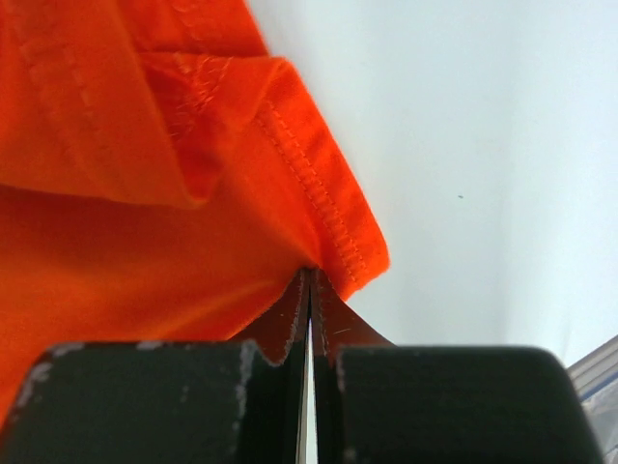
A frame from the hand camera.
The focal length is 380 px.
What's the camera's distance to point (484, 147)? In inches, please. Reply in plain English. -> Approximately 6.6 in.
Which object lies further away from the lens, point (253, 271) or point (205, 154)? Reply in plain English. -> My answer is point (253, 271).
What's the camera-distance offset of point (575, 213) beyond point (496, 42)? In inches, please. Reply in plain English. -> Roughly 3.3 in.
Let me check the distance from point (575, 213) to point (205, 154). In inches, please. Reply in plain English. -> It comes to 8.8 in.
In terms of distance from the camera, by what margin does point (341, 245) exceed point (70, 37)? In inches, please. Reply in plain English. -> Something like 2.2 in.
Judging from the image, how far is point (341, 245) from point (253, 271)? In inches, please. Reply in plain English. -> Estimated: 1.4 in.
